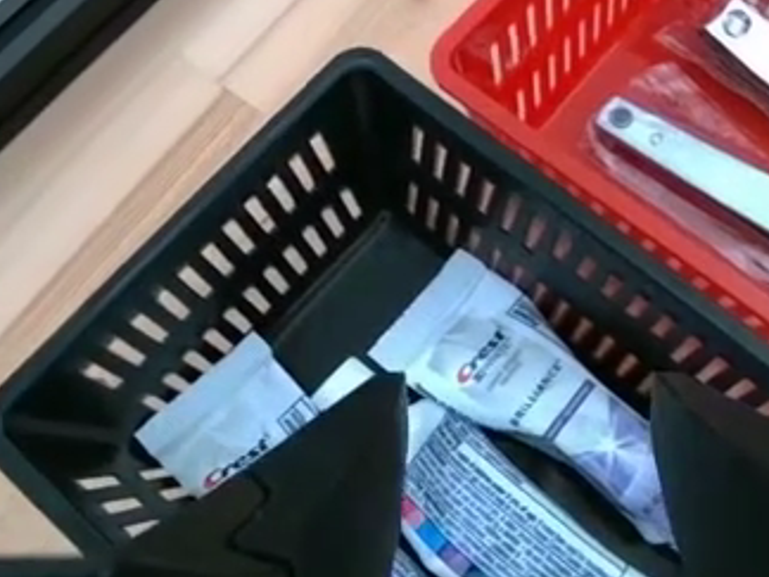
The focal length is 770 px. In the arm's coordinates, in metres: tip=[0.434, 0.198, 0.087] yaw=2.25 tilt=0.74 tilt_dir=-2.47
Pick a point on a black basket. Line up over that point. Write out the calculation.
Black basket: pixel (371, 186)
Going straight down, the gripper lands at: (509, 483)
Offset right in the picture ≈ -0.034 m
Offset up in the picture ≈ 0.074 m
Picture right, in the arm's axes = (cos(yaw), sin(yaw)) = (cos(2.25), sin(2.25)) = (-0.628, 0.778)
Picture up, in the arm's axes = (-sin(yaw), cos(yaw)) = (-0.778, -0.628)
Move = offset right · picture right + offset up · picture up = -0.034 · (-0.628, 0.778) + 0.074 · (-0.778, -0.628) = (-0.036, -0.073) m
Goal = tip + move = (0.434, 0.198) + (-0.036, -0.073) = (0.398, 0.125) m
Distance to move = √((-0.036)² + (-0.073)²) = 0.081 m
Lined up before moving (within 0.02 m)? 0.081 ≥ 0.02, so no
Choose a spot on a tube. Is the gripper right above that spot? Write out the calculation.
Tube: pixel (482, 357)
Going straight down, the gripper lands at: (509, 483)
Offset right in the picture ≈ -0.005 m
Offset up in the picture ≈ 0.029 m
Picture right, in the arm's axes = (cos(yaw), sin(yaw)) = (cos(2.25), sin(2.25)) = (-0.628, 0.778)
Picture up, in the arm's axes = (-sin(yaw), cos(yaw)) = (-0.778, -0.628)
Move = offset right · picture right + offset up · picture up = -0.005 · (-0.628, 0.778) + 0.029 · (-0.778, -0.628) = (-0.019, -0.022) m
Goal = tip + move = (0.434, 0.198) + (-0.019, -0.022) = (0.415, 0.176) m
Distance to move = √((-0.019)² + (-0.022)²) = 0.029 m
Lined up (within 0.02 m)? 0.029 ≥ 0.02, so no
